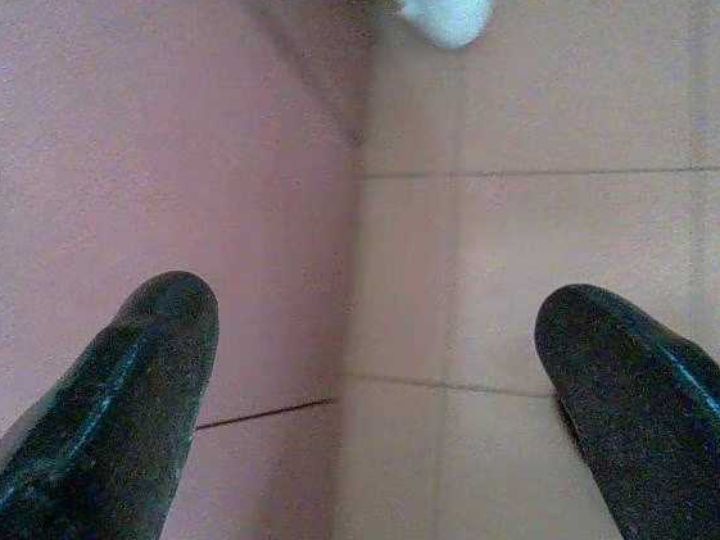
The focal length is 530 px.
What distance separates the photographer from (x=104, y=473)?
2.35 inches

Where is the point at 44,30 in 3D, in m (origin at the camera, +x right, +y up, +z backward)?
(-0.140, 0.107, -0.228)

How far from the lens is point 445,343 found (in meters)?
0.72

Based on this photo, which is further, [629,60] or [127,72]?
[629,60]

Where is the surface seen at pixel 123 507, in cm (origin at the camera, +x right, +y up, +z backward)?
(-2.9, -3.0, -6.4)

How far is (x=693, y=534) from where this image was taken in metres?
0.07

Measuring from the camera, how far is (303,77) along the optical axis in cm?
51.0

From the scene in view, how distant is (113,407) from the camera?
0.202 feet

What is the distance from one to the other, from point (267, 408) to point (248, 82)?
293mm

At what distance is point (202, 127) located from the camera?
0.35 m

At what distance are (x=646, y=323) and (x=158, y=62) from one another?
0.30 m

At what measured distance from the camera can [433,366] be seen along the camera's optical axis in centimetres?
72.5

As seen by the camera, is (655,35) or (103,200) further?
(655,35)

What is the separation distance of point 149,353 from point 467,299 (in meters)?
0.67

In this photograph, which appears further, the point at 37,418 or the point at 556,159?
the point at 556,159

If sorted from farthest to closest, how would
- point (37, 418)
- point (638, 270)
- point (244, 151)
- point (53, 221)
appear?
1. point (638, 270)
2. point (244, 151)
3. point (53, 221)
4. point (37, 418)

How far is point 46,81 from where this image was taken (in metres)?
0.23

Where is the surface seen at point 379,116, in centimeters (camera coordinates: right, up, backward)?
(2.9, 23.4, -79.7)

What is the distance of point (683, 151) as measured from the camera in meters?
0.66

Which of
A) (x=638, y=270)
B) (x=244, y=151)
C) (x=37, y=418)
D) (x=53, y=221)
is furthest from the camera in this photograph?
(x=638, y=270)

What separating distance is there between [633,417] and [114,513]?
7.1 cm

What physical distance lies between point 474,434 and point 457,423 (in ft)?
0.08

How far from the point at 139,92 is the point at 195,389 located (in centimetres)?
24.9
